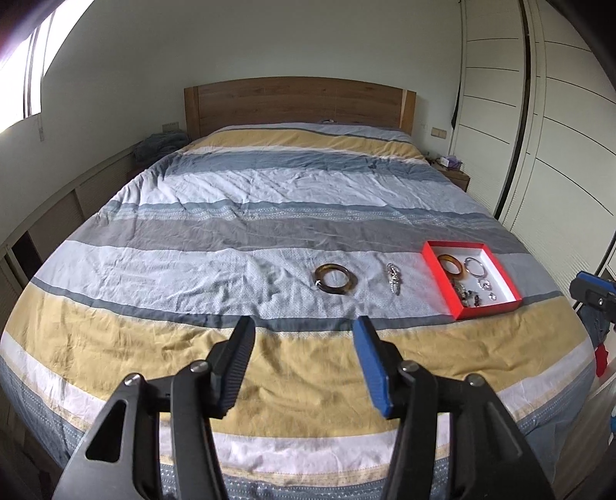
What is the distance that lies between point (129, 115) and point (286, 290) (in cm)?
198.4

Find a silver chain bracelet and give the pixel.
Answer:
[394,278]

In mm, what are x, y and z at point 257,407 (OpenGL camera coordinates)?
(-61, -190, -255)

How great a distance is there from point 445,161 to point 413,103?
22.23 inches

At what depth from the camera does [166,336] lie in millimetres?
325

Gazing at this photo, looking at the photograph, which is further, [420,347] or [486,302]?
[486,302]

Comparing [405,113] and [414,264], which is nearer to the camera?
[414,264]

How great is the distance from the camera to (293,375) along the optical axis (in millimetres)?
299

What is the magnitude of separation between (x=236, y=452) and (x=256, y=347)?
0.530ft

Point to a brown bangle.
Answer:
[335,279]

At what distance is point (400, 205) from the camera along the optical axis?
734mm

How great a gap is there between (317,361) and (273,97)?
181.7cm

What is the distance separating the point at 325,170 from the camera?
974mm

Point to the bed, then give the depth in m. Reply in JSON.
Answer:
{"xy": [270, 215], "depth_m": 0.639}

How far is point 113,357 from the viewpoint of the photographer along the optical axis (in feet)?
0.89

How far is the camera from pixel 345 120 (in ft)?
5.26

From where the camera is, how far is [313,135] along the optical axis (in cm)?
134.8

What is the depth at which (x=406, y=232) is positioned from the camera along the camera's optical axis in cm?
60.0

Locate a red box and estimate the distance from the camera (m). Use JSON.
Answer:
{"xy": [439, 275], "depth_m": 0.440}

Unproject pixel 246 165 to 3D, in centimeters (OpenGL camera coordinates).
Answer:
(-26.9, 43.1, -101.1)
